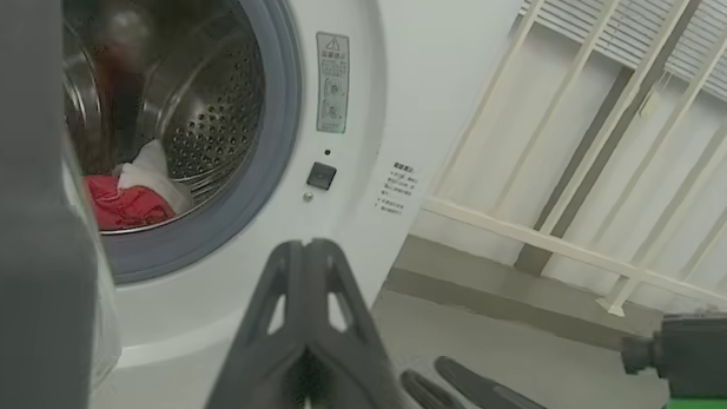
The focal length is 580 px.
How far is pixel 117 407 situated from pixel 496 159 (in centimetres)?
125.3

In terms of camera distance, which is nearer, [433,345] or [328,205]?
[328,205]

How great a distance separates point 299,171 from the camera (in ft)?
1.641

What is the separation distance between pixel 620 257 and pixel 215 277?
152.2cm

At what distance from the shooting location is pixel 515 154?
160.7 centimetres

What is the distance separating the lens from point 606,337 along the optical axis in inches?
67.19

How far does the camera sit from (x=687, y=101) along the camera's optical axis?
1.524m

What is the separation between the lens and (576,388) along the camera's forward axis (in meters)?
1.429

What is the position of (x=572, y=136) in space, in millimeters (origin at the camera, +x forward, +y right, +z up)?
(1606, 559, 185)

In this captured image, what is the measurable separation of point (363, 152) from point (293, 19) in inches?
5.20

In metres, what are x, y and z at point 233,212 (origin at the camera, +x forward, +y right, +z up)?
(0.505, -0.116, -0.008)

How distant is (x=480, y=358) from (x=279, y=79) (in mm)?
1070

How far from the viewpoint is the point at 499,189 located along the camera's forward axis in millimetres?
1642

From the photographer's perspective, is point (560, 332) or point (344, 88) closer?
point (344, 88)

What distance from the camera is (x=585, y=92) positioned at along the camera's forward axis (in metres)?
1.548

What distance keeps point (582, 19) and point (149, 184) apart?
1.190 metres

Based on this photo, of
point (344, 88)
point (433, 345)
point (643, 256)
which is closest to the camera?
point (344, 88)

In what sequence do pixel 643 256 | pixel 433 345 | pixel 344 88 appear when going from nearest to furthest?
pixel 344 88
pixel 433 345
pixel 643 256

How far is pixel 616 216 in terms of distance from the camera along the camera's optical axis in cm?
168.3

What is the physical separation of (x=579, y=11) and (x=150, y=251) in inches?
48.44

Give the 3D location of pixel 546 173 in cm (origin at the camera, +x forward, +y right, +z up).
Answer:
(163.1, 49.6, 8.4)

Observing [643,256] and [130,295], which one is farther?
[643,256]

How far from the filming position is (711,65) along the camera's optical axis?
1.484 meters
